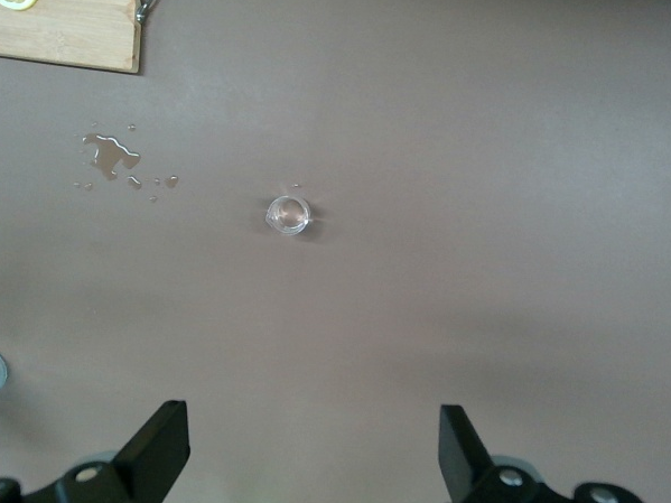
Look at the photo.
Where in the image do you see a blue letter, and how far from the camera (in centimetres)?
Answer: I can't see the blue letter here.
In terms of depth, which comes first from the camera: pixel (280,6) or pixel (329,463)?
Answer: pixel (280,6)
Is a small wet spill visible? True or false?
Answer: true
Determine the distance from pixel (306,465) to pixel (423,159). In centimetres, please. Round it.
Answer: 48 centimetres
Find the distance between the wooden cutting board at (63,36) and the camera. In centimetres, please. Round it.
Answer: 55 centimetres
